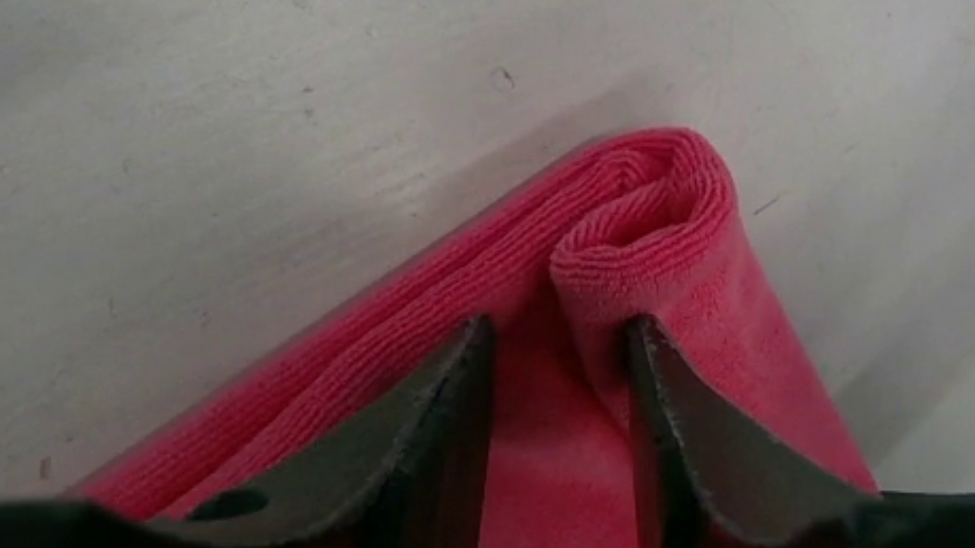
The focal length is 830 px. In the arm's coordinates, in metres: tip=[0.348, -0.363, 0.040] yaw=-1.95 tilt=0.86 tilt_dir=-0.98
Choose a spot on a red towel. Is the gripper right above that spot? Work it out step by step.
Red towel: pixel (629, 230)
Going straight down, the gripper lands at: (518, 303)
Offset right in the picture ≈ 0.022 m
Offset up in the picture ≈ 0.013 m
Picture right, in the arm's axes = (cos(yaw), sin(yaw)) = (cos(-1.95), sin(-1.95)) = (-0.370, -0.929)
Picture up, in the arm's axes = (-sin(yaw), cos(yaw)) = (0.929, -0.370)
Move = offset right × picture right + offset up × picture up = 0.022 × (-0.370, -0.929) + 0.013 × (0.929, -0.370) = (0.004, -0.025) m
Goal = tip + move = (0.348, -0.363) + (0.004, -0.025) = (0.352, -0.388) m
Length of the move = √(0.004² + (-0.025)²) = 0.025 m
Lined up (within 0.02 m)? 0.025 ≥ 0.02, so no
